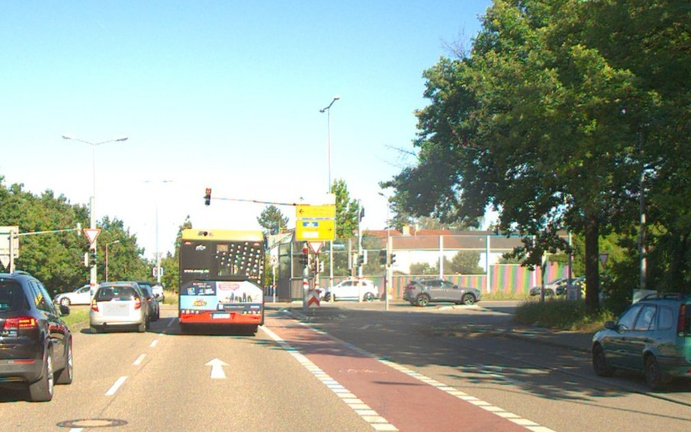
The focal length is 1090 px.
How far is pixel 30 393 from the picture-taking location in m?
13.5

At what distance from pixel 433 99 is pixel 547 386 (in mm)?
21217

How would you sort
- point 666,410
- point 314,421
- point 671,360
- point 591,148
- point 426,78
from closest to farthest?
1. point 314,421
2. point 666,410
3. point 671,360
4. point 591,148
5. point 426,78

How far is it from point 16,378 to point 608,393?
8.96 m

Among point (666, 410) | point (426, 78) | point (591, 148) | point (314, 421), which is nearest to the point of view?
point (314, 421)

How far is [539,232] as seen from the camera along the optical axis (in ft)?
135

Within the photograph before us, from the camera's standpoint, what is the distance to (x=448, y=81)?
37.6m

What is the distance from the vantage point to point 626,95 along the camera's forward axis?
70.0 ft

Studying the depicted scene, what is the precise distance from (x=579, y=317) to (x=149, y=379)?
65.5 ft

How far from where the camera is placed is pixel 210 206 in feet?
180

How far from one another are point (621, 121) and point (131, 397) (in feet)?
43.1

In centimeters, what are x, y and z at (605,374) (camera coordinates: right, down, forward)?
(465, 273, 1993)

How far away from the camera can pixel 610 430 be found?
12.4 meters

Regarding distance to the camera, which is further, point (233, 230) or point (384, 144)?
point (384, 144)

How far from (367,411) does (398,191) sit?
24200 mm

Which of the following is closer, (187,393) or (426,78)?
(187,393)

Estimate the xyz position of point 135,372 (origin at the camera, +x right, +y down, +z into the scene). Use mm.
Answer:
(-3720, 2626, 19020)

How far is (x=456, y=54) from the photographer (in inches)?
1454

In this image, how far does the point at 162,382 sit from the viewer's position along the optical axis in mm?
16993

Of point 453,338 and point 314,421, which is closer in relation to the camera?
point 314,421

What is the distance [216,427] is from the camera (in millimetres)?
11677

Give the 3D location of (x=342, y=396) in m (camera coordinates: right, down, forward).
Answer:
(-0.04, 2.43, 15.37)

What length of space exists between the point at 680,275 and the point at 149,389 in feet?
66.6
